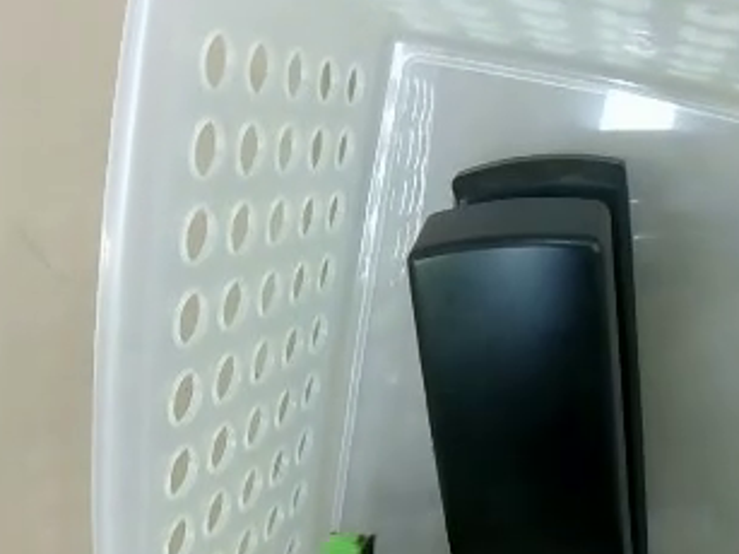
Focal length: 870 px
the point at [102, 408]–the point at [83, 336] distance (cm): 10
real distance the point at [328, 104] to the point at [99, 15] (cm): 8
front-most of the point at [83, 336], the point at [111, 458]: point at [111, 458]
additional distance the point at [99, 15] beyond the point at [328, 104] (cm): 4
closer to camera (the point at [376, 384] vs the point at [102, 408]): point at [102, 408]
